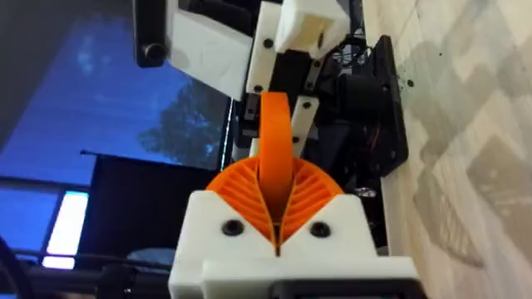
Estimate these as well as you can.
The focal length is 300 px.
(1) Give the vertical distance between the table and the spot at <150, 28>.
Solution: The spot at <150, 28> is 29.2 cm above the table.
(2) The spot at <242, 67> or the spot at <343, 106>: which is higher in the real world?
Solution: The one that's higher is the spot at <242, 67>.
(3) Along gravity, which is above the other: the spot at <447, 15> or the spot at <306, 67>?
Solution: The one that's higher is the spot at <306, 67>.
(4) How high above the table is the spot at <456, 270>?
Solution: Measured up from the table, the spot at <456, 270> is at 0.0 cm.
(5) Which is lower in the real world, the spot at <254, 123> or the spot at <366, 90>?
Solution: Of the spot at <254, 123> and the spot at <366, 90>, the spot at <366, 90> is lower.
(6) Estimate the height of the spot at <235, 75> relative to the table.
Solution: Relative to the table, the height of the spot at <235, 75> is 20.7 cm.
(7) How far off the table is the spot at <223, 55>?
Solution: The spot at <223, 55> is 22.0 cm above the table.
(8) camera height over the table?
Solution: The camera is 19.7 cm above the table.
